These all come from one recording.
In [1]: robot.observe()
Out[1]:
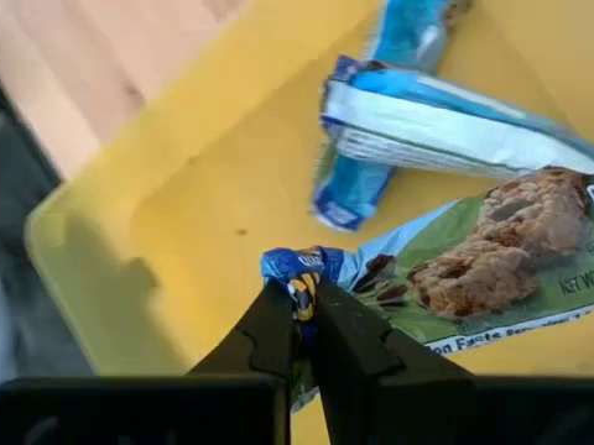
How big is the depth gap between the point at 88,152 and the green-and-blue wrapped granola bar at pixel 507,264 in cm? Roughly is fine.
16 cm.
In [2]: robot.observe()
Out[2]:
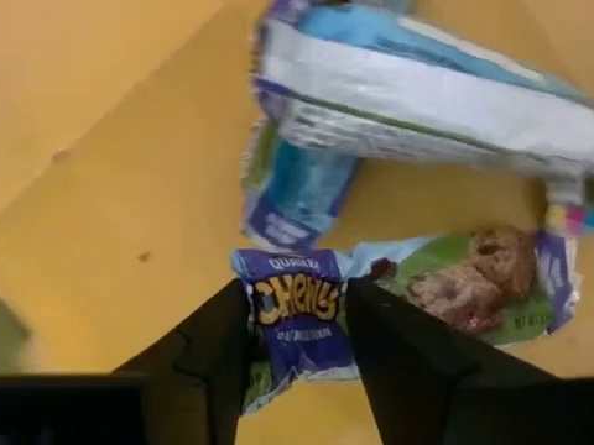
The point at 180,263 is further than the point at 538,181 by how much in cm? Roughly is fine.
2 cm.
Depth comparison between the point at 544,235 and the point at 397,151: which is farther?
The point at 544,235.
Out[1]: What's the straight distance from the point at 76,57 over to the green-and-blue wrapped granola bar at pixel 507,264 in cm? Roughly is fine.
28 cm.
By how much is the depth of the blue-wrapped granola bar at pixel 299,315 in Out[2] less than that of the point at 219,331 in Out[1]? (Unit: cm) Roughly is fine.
16 cm.
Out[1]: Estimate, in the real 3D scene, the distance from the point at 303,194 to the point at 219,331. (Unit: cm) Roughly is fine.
11 cm.
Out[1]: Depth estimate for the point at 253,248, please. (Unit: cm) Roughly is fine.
24 cm.
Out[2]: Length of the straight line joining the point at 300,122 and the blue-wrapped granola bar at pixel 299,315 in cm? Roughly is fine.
5 cm.
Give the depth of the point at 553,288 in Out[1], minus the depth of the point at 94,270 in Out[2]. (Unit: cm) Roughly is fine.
-6 cm.
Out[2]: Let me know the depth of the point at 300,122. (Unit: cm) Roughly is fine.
11 cm.
